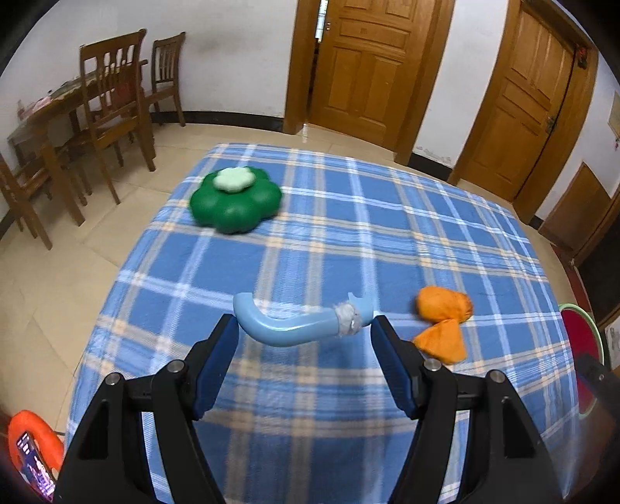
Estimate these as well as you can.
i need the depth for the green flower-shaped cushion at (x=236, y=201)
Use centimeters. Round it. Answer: 21 cm
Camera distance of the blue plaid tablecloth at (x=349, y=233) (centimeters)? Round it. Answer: 23 cm
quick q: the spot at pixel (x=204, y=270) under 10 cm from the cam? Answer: no
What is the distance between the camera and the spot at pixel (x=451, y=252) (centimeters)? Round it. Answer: 24 cm
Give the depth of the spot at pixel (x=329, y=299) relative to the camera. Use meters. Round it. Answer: 0.18 m
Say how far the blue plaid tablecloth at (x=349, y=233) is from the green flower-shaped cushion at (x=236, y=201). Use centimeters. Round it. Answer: 11 cm
